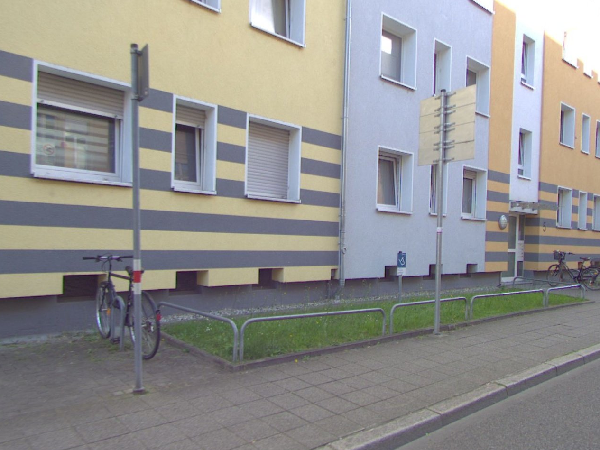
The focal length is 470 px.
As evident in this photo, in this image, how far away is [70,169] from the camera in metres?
6.25

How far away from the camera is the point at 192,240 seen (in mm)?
7146

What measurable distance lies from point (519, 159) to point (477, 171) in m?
2.01

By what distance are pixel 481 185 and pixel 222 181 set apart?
8595mm

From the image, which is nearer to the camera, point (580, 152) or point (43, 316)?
point (43, 316)

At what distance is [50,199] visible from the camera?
227 inches

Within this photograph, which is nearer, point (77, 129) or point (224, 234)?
point (77, 129)

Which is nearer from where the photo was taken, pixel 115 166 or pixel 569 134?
pixel 115 166

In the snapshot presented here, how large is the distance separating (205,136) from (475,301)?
6.14 meters

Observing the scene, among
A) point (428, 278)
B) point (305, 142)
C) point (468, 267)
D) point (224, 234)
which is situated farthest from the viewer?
point (468, 267)

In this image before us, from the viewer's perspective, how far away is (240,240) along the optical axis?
25.5ft

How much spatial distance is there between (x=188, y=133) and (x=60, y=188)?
2602mm

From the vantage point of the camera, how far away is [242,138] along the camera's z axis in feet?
25.5

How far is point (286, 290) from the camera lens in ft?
23.2

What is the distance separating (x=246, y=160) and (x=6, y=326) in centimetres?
415

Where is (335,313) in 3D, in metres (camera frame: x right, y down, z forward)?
(0.55, 1.35, 7.47)

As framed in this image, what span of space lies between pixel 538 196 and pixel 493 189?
2938mm

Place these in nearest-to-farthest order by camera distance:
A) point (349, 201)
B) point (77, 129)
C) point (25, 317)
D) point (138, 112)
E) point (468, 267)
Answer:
point (138, 112) → point (25, 317) → point (77, 129) → point (349, 201) → point (468, 267)

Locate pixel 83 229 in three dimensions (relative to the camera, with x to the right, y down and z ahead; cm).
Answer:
(-282, 5, 604)

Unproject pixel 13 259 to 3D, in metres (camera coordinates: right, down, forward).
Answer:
(-3.39, 0.40, 5.45)

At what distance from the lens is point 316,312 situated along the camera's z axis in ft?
25.9

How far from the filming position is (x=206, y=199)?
7.33m

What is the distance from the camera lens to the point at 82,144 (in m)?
6.48
